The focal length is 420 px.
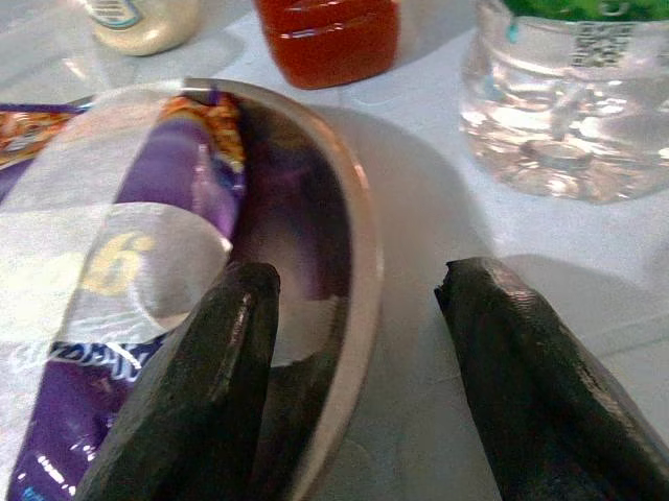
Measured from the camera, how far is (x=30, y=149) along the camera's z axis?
128mm

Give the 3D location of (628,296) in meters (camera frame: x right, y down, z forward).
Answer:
(0.067, 0.011, 0.096)

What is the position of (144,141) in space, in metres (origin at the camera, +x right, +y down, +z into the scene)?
(-0.057, -0.031, 0.123)

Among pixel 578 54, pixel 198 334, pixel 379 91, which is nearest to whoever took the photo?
pixel 198 334

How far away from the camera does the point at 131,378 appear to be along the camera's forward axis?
81 millimetres

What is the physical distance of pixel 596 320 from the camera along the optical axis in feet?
0.306

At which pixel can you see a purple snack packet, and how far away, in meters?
(94, 312), 0.088 meters

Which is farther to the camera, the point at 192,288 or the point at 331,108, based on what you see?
the point at 331,108

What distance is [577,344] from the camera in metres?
0.064

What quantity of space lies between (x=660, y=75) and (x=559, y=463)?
3.26 inches

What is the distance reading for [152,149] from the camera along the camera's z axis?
11.8 cm

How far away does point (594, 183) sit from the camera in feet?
0.362

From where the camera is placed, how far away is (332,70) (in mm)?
158

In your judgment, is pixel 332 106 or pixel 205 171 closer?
pixel 205 171

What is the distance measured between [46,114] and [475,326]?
0.495 ft

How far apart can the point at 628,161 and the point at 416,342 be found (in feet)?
0.233

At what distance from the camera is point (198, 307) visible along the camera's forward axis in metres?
0.079
